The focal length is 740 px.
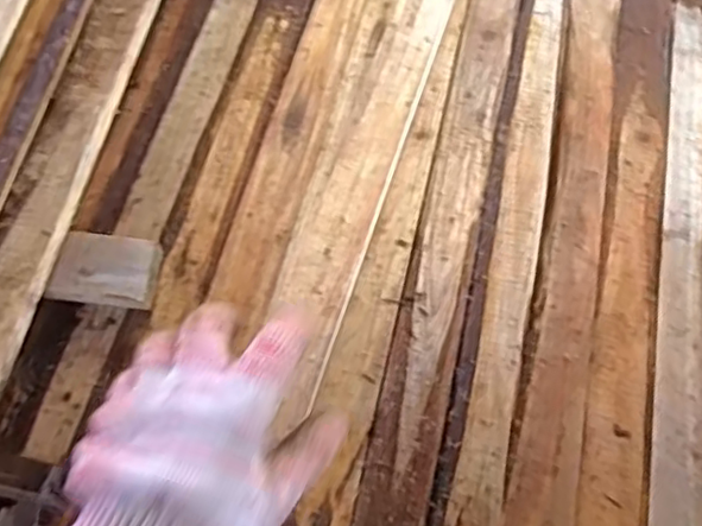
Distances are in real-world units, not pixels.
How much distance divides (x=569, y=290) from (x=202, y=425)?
25.7 centimetres

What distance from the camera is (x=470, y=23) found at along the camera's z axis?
582 millimetres

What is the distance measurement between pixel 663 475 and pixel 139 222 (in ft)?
1.209

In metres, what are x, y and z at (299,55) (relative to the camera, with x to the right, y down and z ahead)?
(-0.039, -0.162, 0.574)

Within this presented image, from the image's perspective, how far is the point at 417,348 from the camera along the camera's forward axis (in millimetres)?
462

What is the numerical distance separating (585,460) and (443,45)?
0.325m

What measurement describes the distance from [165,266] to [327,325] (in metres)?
0.119

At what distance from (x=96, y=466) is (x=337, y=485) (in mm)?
148

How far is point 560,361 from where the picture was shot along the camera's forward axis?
17.96 inches

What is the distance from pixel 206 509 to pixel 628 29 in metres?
0.485

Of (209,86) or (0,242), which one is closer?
(0,242)

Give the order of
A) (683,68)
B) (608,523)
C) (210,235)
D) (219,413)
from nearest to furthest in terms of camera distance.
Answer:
(219,413), (608,523), (210,235), (683,68)

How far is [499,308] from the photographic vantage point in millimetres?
473

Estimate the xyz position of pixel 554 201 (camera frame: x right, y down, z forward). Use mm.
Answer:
(142, -43, 510)

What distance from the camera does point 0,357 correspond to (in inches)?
16.81

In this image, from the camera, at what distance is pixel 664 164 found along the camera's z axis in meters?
0.522

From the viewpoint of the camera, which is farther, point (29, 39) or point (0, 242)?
point (29, 39)

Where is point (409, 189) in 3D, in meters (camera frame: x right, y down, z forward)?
(0.041, -0.052, 0.514)

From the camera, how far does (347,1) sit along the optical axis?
23.61 inches

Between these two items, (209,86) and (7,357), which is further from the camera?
(209,86)

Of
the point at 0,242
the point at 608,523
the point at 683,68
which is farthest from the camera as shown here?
the point at 683,68

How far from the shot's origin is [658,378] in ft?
1.480

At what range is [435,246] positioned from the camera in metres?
0.496
